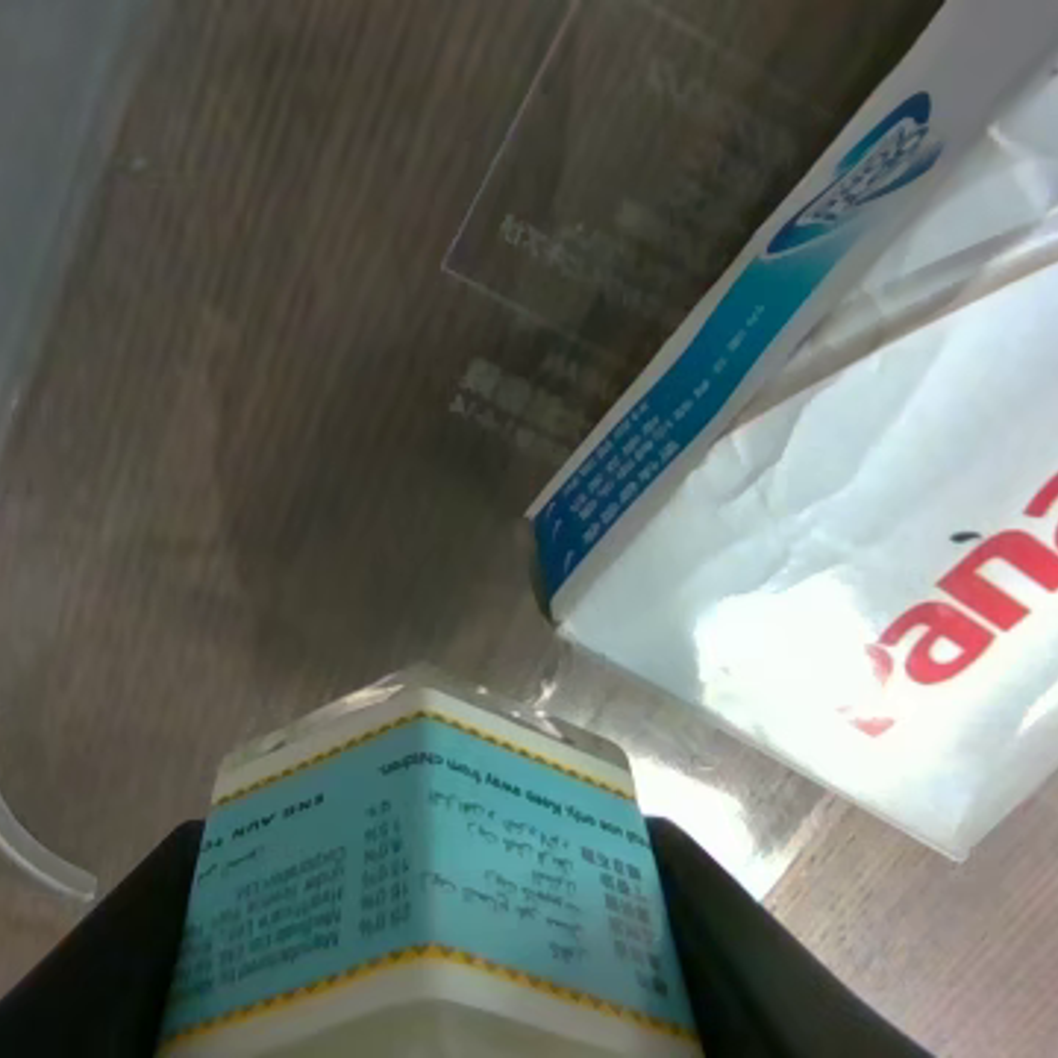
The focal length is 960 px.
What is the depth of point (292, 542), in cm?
10.6
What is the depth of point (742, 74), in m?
0.087
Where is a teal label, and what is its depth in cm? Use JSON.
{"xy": [430, 847], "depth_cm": 7.0}
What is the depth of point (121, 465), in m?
0.102
